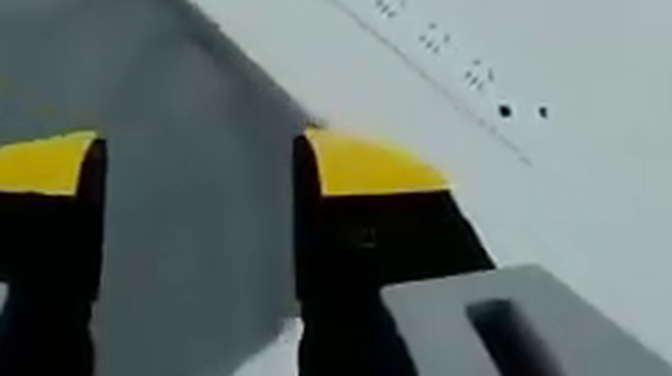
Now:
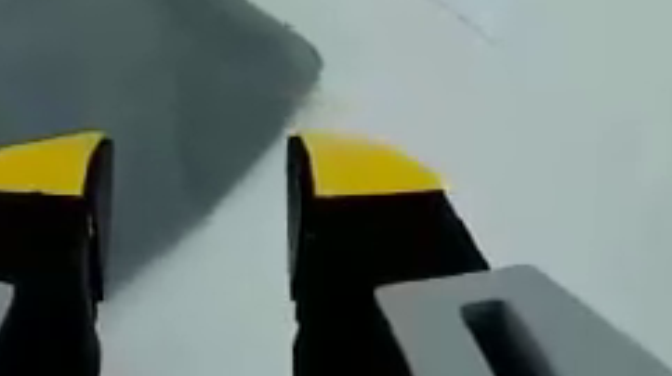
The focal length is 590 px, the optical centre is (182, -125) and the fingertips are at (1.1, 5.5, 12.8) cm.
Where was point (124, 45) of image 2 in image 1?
[201, 174]
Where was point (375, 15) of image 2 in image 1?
[442, 150]
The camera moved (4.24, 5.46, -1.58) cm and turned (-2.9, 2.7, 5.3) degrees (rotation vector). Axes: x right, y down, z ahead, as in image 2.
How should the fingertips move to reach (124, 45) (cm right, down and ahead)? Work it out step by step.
In image 1: (201, 174)
Lens distortion: too large to triangulate
Depth ≈ 32.8 cm
Right of the camera ≈ -3.4 cm
Down from the camera ≈ 9.8 cm
Offset = (right, down, depth) − fingertips = (-3.4, 9.8, 32.8) − (1.1, 5.5, 12.8) = (-4.5, 4.3, 20.0) cm
Between the fingers? no
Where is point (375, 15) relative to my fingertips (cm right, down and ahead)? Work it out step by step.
In image 1: (442, 150)
Lens distortion: too large to triangulate
Depth ≈ 34.8 cm
Right of the camera ≈ 12.0 cm
Down from the camera ≈ 8.8 cm
Offset = (right, down, depth) − fingertips = (12.0, 8.8, 34.8) − (1.1, 5.5, 12.8) = (10.9, 3.3, 22.0) cm
Between the fingers? no
